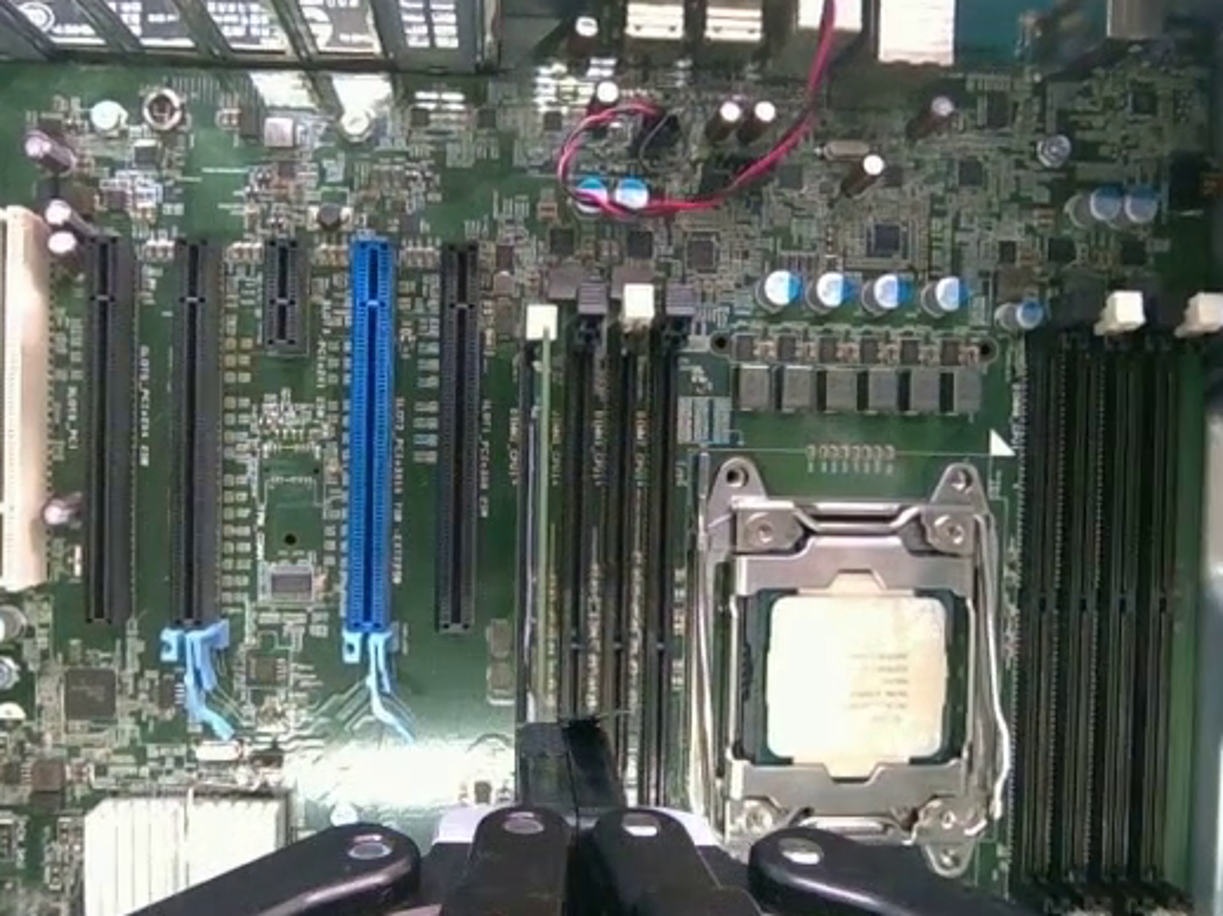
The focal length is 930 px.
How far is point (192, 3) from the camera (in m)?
0.191
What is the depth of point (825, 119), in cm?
22.5
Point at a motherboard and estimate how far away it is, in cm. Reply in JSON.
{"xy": [286, 192], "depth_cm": 22.1}
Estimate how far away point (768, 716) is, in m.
0.221
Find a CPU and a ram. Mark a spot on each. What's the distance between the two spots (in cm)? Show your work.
CPU: pixel (855, 681), depth ≈ 22.1 cm
Ram: pixel (534, 518), depth ≈ 22.3 cm
Gap in the image plane ≈ 8.6 cm
Depth gap = 22.3 - 22.1 = 0.2 cm
Total distance = sqrt(gap in the image plane^2 + depth gap^2) = sqrt(8.6^2 + 0.2^2) = 8.6 cm
